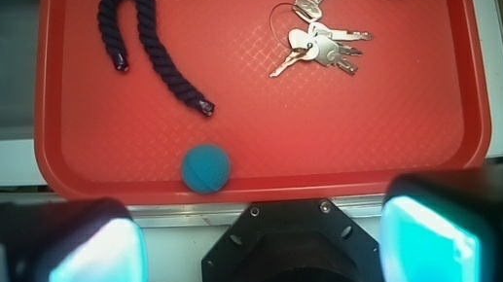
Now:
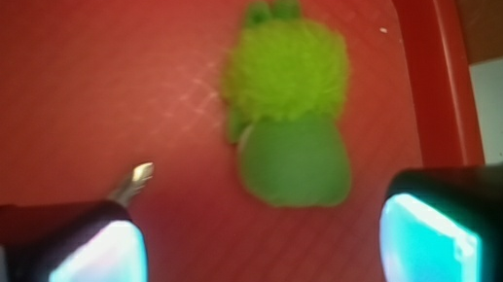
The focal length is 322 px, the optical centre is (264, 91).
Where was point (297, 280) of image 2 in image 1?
[401, 44]
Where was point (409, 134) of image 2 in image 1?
out of view
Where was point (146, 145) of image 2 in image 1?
out of view
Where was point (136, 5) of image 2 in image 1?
out of view
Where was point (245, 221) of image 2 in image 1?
[379, 15]
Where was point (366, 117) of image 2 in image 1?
out of view
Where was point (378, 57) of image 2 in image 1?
out of view
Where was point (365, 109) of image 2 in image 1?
out of view
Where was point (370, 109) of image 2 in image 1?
out of view
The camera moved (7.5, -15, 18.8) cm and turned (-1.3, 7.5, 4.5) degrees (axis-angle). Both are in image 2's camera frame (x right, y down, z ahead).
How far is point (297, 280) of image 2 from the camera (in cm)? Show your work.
In image 1: (401, 44)
Lens distortion: too large to triangulate
Estimated depth ~ 14.4 cm
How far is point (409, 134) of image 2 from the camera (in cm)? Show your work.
In image 1: out of view, so can't triangulate
Estimated depth ~ 16.0 cm
